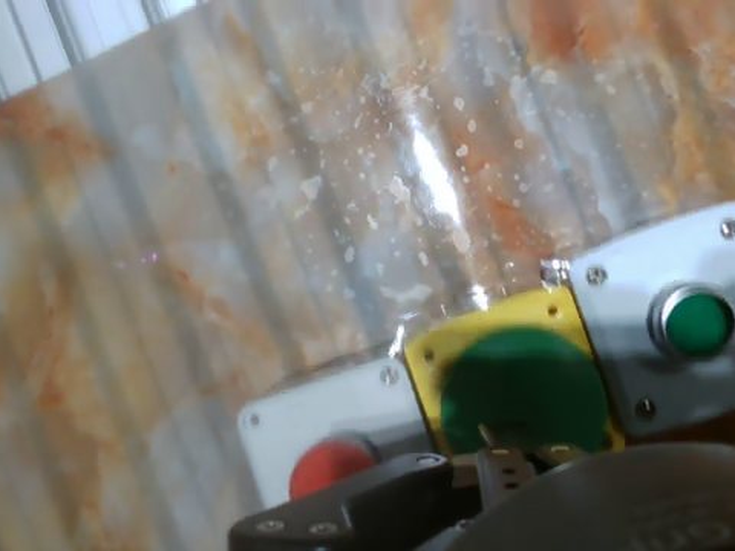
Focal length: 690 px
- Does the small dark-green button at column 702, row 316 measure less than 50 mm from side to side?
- yep
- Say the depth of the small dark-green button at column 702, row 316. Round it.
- 25 cm
